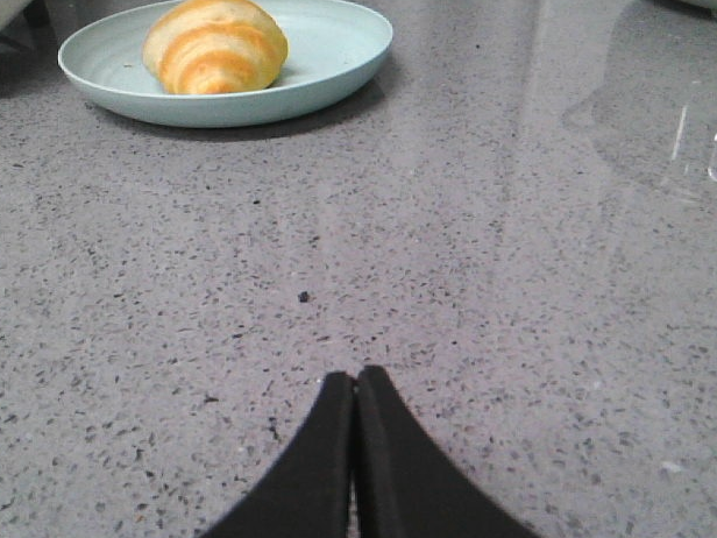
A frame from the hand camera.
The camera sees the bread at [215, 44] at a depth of 12.3 in.
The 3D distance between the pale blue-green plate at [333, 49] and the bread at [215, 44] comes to 4.3 in.
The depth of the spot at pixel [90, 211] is 9.8 in.
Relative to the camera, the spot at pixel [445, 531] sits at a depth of 2.5 in.
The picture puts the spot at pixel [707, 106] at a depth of 12.7 in.
